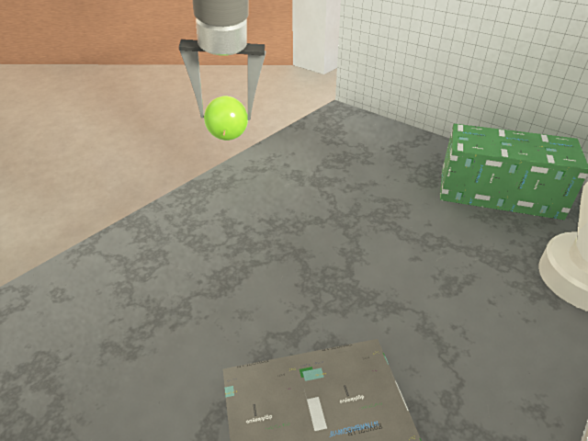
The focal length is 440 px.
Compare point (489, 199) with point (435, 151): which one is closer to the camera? point (489, 199)
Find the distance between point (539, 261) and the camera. 55.1 centimeters
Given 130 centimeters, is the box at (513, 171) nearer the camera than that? yes
